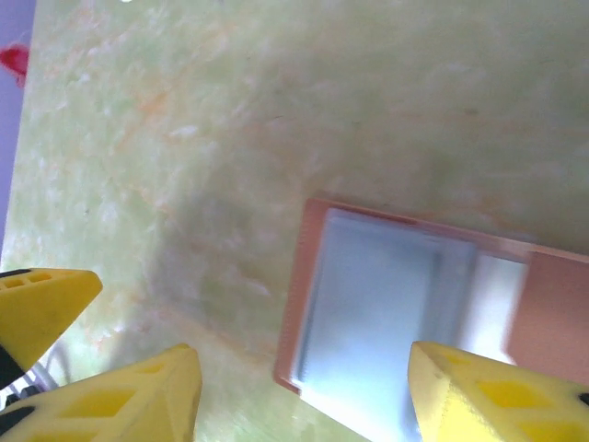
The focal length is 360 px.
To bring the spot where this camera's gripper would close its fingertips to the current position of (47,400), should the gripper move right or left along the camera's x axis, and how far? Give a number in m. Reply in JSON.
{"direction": "left", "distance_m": 0.049}

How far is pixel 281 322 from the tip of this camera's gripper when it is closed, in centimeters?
11.3

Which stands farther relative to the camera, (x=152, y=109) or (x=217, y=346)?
(x=152, y=109)

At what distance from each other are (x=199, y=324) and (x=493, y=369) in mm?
202

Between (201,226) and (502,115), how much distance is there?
7.23 inches

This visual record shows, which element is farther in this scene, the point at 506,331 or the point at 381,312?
the point at 381,312

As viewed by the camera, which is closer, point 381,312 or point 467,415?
point 467,415

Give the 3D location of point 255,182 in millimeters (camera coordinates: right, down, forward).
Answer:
(-25, -23, 216)

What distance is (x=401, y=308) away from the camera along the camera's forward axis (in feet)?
0.525

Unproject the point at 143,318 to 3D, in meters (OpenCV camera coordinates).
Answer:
(-0.119, 0.075, 0.276)

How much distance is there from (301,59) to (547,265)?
0.156m

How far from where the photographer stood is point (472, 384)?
69mm

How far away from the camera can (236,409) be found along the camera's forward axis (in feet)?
0.723

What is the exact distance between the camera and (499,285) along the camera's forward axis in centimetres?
14.1

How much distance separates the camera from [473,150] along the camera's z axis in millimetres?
151

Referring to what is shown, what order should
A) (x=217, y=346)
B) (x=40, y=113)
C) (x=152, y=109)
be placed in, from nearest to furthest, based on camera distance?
1. (x=217, y=346)
2. (x=152, y=109)
3. (x=40, y=113)

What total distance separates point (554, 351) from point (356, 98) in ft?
0.450

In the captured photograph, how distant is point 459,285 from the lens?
0.482 feet

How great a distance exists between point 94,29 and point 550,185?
380 millimetres

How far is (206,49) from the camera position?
24.3 cm

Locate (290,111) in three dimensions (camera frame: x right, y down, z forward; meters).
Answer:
(-0.004, -0.062, 0.203)

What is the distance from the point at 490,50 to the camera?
0.485 ft

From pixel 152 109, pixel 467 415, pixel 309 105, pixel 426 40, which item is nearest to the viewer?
pixel 467 415

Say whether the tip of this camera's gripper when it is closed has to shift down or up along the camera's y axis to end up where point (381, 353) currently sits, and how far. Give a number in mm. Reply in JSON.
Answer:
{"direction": "down", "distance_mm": 24}

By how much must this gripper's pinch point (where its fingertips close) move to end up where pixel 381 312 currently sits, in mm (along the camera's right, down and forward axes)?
(37, 5, 72)

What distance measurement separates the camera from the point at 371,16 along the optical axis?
0.178 metres

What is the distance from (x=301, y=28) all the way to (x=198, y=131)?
96 mm
